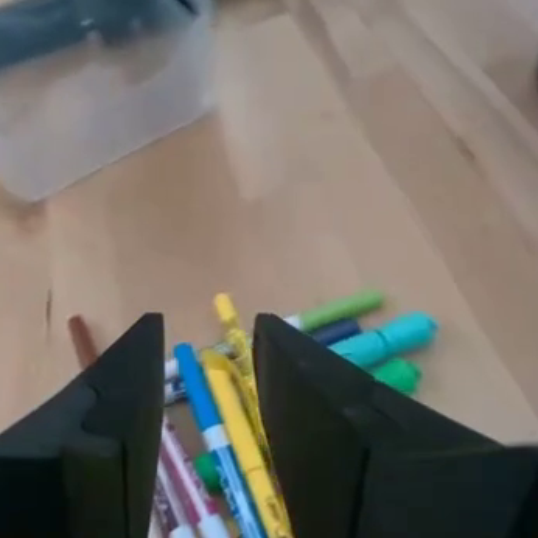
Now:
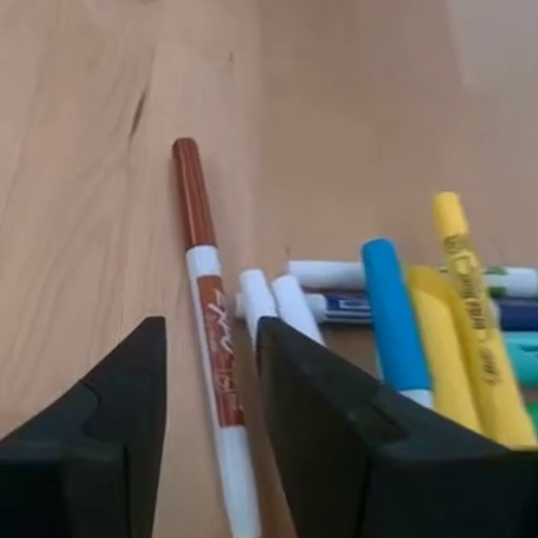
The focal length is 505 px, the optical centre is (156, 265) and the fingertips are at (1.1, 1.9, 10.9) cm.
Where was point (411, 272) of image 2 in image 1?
[201, 357]
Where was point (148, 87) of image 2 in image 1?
[50, 288]
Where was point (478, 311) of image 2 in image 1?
[242, 365]
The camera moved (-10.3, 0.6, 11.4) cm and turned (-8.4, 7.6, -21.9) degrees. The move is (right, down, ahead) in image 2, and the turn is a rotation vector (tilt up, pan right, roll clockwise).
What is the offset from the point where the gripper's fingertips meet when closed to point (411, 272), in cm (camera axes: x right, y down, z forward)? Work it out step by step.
Same point in image 1: (201, 357)
Lens distortion: small
Without the rotation = (201, 357) rotated by (8.4, -7.6, 21.9) degrees = (112, 281)
Parallax in x = 112 − 411 = -299 px
Pixels from centre = 112 − 156 = -44 px
Depth = (focal length × move right − pixels from centre × move ahead) / parallax = (505 × (-10.3) − (-44) × 11.4) / (-299) = (-5201.5 − (-501.6)) / (-299) = -4699.9 / (-299) = 15.7 cm
Right of the camera = (x − centre x) × depth / focal length = (411 − 156) × 15.7 / 505 = 7.9 cm
Down from the camera = (y − centre y) × depth / focal length = (272 − 265) × 15.7 / 505 = 0.2 cm
From the fingertips = (right, down, depth) − fingertips = (7.9, 0.2, 15.7) − (1.1, 1.9, 10.9) = (6.8, -1.7, 4.8) cm
If I closed now, would that point be between the fingertips? no
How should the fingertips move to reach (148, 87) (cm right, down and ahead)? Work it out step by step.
Same point in image 1: (50, 288)
Lens distortion: small
Without the rotation = (50, 288) rotated by (8.4, -7.6, 21.9) degrees = (-9, 158)
Parallax in x = -9 − 148 = -157 px
Pixels from centre = -9 − 156 = -165 px
Depth = (focal length × move right − pixels from centre × move ahead) / parallax = (505 × (-10.3) − (-165) × 11.4) / (-157) = (-5201.5 − (-1881)) / (-157) = -3320.5 / (-157) = 21.1 cm
Right of the camera = (x − centre x) × depth / focal length = (148 − 156) × 21.1 / 505 = -0.3 cm
Down from the camera = (y − centre y) × depth / focal length = (87 − 265) × 21.1 / 505 = -7.4 cm
From the fingertips = (right, down, depth) − fingertips = (-0.3, -7.4, 21.1) − (1.1, 1.9, 10.9) = (-1.4, -9.3, 10.2) cm
If I closed now, would that point be between the fingertips? no
